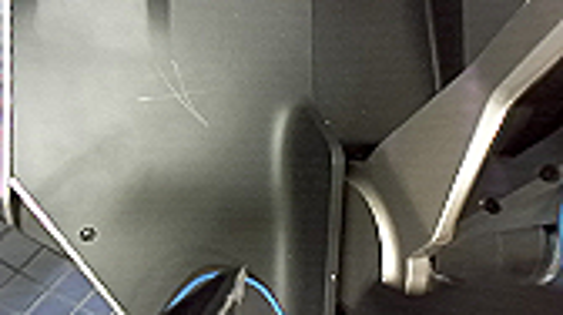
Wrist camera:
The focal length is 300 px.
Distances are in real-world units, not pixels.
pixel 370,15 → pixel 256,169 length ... 0.223 m.
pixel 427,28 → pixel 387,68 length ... 0.080 m.
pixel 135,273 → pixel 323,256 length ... 0.145 m.
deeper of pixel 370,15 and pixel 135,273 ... Pixel 370,15.
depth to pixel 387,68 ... 0.348 m.
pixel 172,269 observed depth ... 0.237 m.
